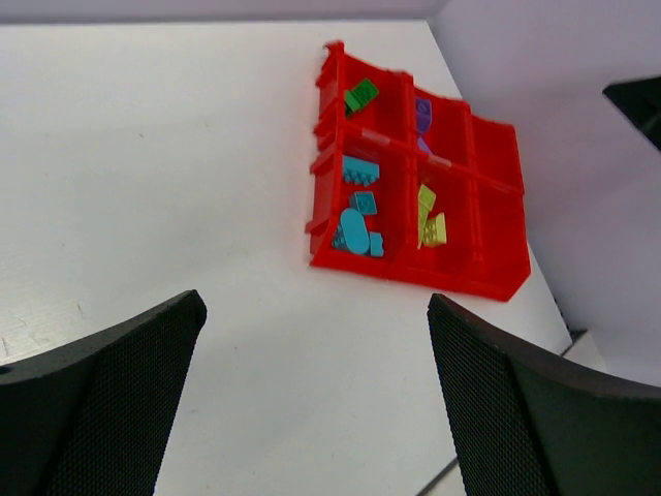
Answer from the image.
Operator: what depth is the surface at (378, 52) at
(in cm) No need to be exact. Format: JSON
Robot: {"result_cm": 71}
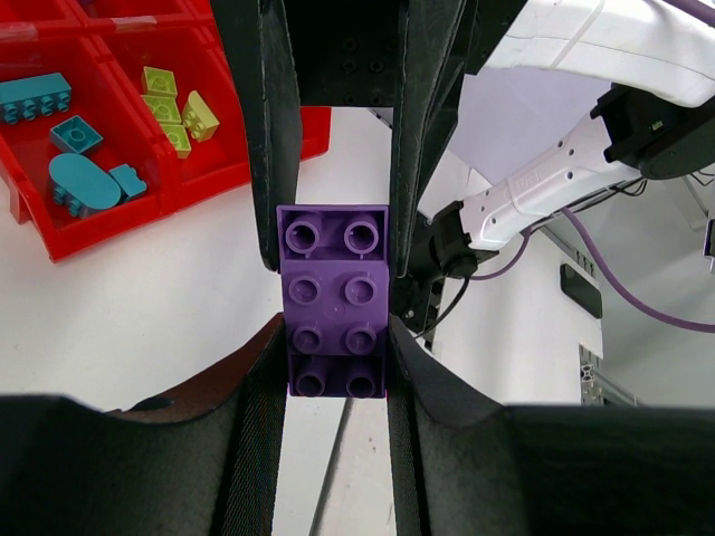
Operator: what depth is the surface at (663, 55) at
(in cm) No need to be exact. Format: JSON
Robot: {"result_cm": 28}
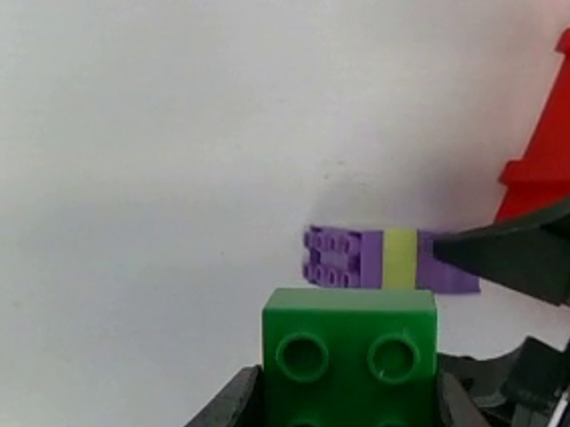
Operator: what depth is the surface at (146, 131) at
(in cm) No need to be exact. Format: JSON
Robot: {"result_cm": 39}
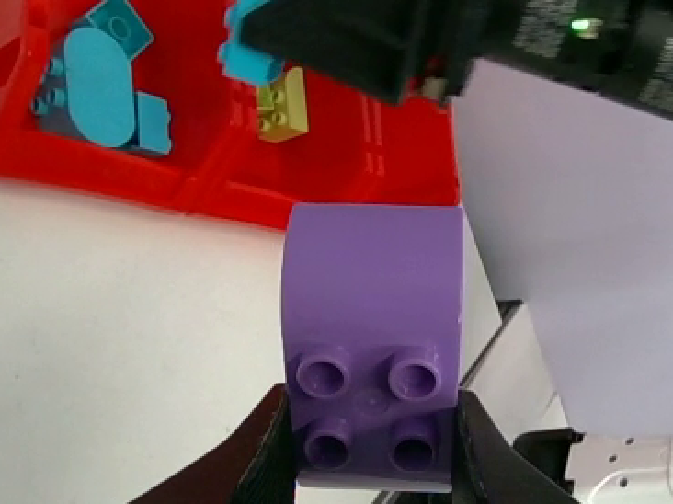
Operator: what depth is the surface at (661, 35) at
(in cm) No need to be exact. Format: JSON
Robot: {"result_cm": 27}
